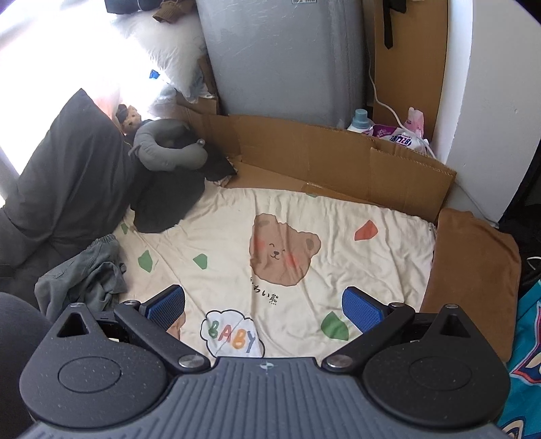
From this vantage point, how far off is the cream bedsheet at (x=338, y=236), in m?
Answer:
0.668 meters
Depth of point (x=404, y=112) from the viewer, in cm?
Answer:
74.0 centimeters
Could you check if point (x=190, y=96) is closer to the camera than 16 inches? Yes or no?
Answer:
No
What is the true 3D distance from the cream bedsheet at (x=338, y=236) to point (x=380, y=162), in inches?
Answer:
9.2 inches
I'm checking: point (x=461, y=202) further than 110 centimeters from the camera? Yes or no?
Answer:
No
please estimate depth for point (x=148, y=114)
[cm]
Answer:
87.2 centimeters
